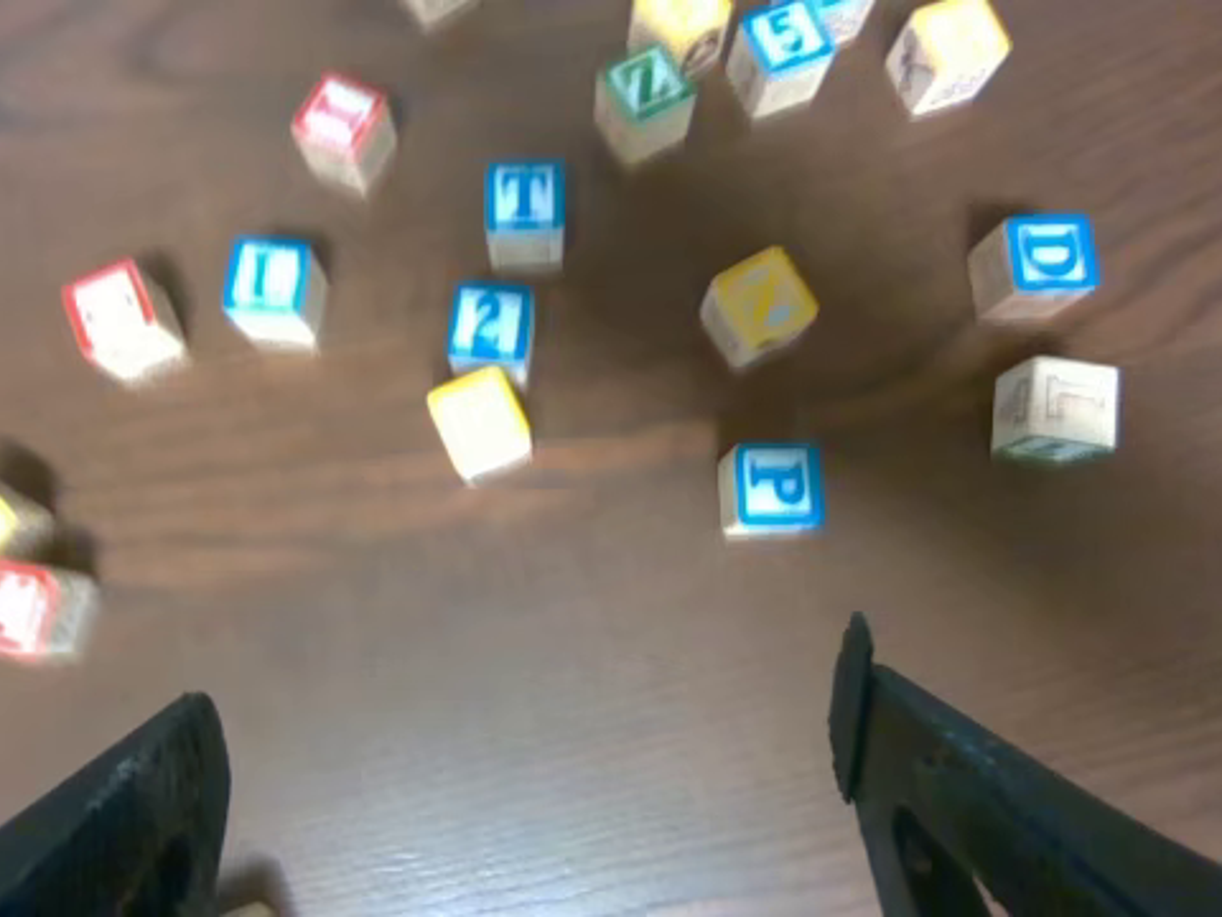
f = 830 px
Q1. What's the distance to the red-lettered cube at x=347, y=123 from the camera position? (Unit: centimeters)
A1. From the viewpoint of this photo, the red-lettered cube at x=347, y=123 is 32.9 cm away.

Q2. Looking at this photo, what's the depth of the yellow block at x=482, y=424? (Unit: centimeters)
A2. Relative to the camera, the yellow block at x=482, y=424 sits at a depth of 30.1 cm.

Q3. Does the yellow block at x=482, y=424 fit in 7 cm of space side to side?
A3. Yes

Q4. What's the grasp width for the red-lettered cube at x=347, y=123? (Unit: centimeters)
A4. The span of the red-lettered cube at x=347, y=123 from edge to edge is 4.0 cm.

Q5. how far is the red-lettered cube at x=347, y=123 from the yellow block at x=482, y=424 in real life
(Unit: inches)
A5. The real-world distance between the yellow block at x=482, y=424 and the red-lettered cube at x=347, y=123 is approximately 5.3 in.

